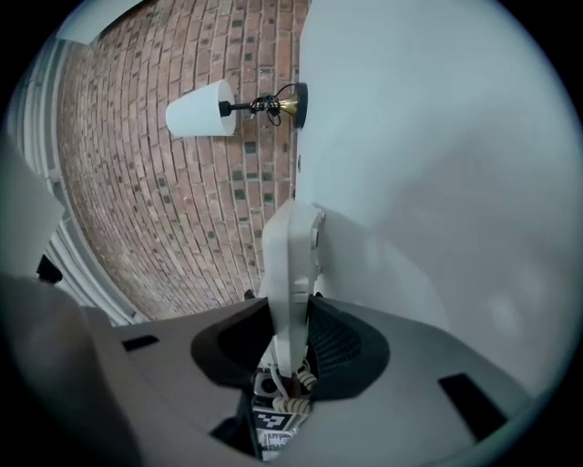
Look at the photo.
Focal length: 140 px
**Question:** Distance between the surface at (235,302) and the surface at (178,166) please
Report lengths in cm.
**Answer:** 89.8

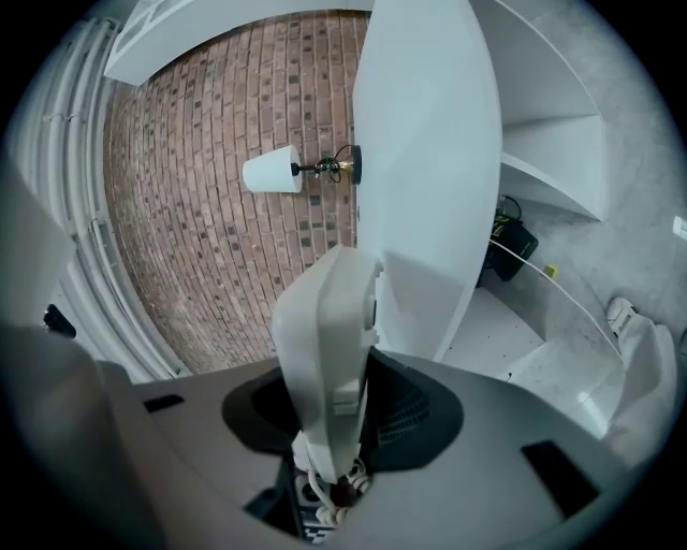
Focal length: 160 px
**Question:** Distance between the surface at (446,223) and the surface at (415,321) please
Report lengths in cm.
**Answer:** 12.7

